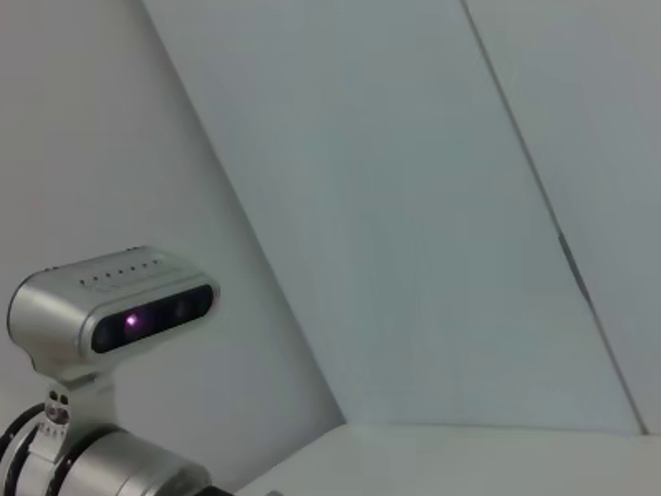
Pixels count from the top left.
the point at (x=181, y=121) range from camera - 102.3 cm
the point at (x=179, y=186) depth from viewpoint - 101.2 cm
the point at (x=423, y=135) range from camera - 75.5 cm
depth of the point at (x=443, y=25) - 69.6 cm
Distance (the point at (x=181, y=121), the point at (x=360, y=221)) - 25.7 cm
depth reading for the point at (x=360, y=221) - 86.6 cm
